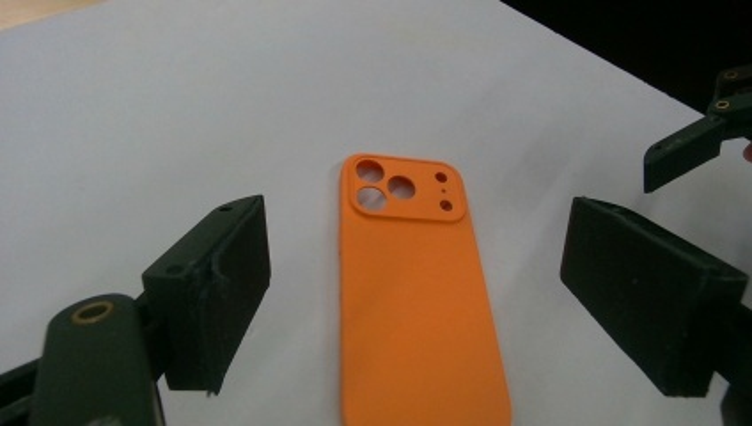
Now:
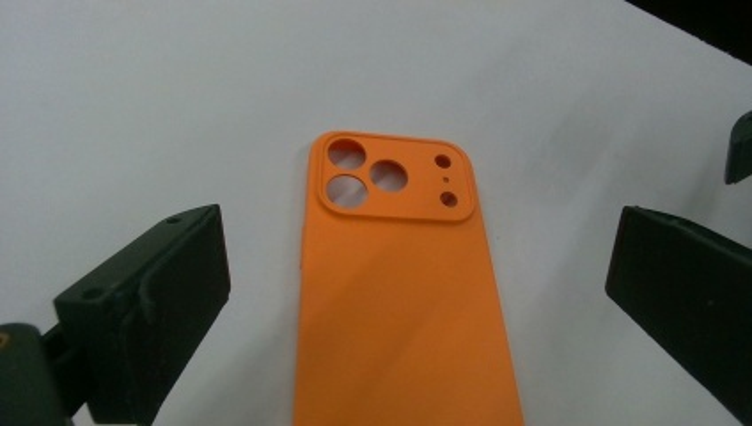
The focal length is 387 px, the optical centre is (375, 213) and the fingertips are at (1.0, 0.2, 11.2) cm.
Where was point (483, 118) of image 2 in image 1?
[470, 144]
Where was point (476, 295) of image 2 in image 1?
[467, 276]
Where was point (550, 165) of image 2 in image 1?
[522, 182]
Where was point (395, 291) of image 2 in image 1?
[409, 271]
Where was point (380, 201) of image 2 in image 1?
[396, 206]
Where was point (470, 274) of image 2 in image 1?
[463, 260]
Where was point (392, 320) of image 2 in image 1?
[408, 293]
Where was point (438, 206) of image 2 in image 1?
[439, 210]
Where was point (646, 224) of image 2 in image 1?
[590, 213]
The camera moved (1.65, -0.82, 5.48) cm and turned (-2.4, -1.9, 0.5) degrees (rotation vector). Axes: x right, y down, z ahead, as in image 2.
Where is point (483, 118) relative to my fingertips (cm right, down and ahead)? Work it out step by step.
Match in image 1: (470, 144)
Lens distortion: small
Without the rotation = (470, 144) rotated by (2.4, 1.9, -0.5) degrees = (484, 126)
Shift in y = 126 - 118 = 8 px, too small to triangulate
Depth ≈ 21.4 cm
Right of the camera = (x - centre x) · depth / focal length = (483 - 375) · 21.4 / 387 = 6.0 cm
Down from the camera = (y - centre y) · depth / focal length = (118 - 213) · 21.4 / 387 = -5.3 cm
Offset = (right, down, depth) - fingertips = (6.0, -5.3, 21.4) - (1.0, 0.2, 11.2) = (5.0, -5.5, 10.2) cm
Is that point where the fingertips would close? no
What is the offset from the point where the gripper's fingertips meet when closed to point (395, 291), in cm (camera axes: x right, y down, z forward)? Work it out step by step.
Match in image 1: (409, 271)
Lens distortion: small
Without the rotation = (409, 271) rotated by (2.4, 1.9, -0.5) degrees = (422, 254)
Shift in y = 254 - 291 = -37 px
Pixels from centre = 254 - 213 = 41 px
Depth = (focal length · move down - pixels from centre · move ahead) / shift = (387 · (-0.82) - 41 · 5.48) / (-37) = (-317.34 - 224.68) / (-37) = -542.02 / (-37) = 14.6 cm
Right of the camera = (x - centre x) · depth / focal length = (395 - 375) · 14.6 / 387 = 0.8 cm
Down from the camera = (y - centre y) · depth / focal length = (291 - 213) · 14.6 / 387 = 2.9 cm
Offset = (right, down, depth) - fingertips = (0.8, 2.9, 14.6) - (1.0, 0.2, 11.2) = (-0.2, 2.7, 3.4) cm
Is that point where the fingertips would close? no
